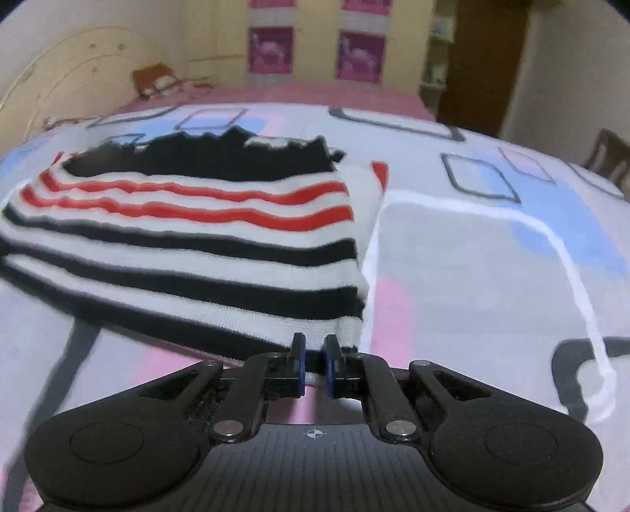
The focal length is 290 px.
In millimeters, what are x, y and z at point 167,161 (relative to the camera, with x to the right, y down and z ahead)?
(-183, -137, 310)

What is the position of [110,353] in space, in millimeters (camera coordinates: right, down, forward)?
(-127, 50, 144)

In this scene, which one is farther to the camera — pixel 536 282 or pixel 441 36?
pixel 441 36

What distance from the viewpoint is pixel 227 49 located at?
189.7 cm

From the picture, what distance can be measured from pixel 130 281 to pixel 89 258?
0.187 ft

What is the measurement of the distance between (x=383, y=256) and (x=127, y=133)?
48.9 cm

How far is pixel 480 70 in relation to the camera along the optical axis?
208.7 centimetres

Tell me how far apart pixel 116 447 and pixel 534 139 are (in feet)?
10.731

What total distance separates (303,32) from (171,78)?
43.83 inches

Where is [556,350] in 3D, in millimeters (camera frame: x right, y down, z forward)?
(180, 59, 160)

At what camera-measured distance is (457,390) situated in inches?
2.90

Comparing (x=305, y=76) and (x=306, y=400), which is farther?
(x=305, y=76)

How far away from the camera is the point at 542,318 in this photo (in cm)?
18.1

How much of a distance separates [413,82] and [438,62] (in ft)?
1.783

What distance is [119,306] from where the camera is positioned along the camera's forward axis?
0.526 ft

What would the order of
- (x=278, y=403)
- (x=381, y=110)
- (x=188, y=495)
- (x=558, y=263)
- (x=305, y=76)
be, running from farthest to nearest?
(x=305, y=76) → (x=381, y=110) → (x=558, y=263) → (x=278, y=403) → (x=188, y=495)

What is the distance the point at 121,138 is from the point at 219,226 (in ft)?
1.223

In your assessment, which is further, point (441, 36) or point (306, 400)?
point (441, 36)

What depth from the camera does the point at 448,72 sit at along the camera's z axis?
218.5 centimetres

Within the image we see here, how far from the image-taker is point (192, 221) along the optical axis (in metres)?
0.214

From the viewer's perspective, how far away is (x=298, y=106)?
18.97 inches

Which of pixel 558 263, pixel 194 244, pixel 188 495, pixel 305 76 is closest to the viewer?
pixel 188 495

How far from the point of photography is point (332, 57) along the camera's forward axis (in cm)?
194.6
